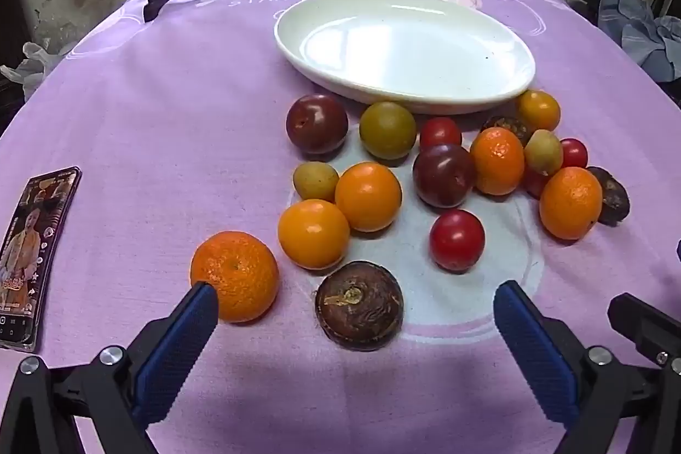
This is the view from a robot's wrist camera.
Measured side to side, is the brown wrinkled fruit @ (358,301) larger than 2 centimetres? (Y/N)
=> Y
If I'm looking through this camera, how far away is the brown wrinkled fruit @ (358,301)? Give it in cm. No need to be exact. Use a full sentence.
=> Measured from the camera, the brown wrinkled fruit @ (358,301) is 15 centimetres away.
